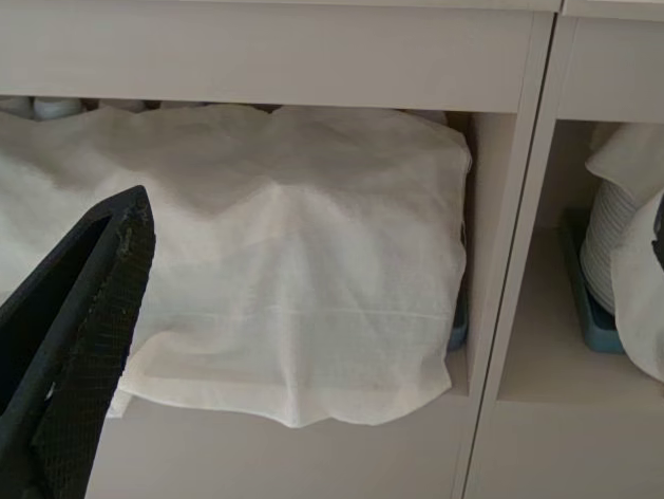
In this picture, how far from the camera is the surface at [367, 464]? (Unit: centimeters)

94.0 cm

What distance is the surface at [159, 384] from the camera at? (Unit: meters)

0.858 m

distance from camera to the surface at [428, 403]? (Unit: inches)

33.1 in

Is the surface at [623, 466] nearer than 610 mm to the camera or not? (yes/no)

no

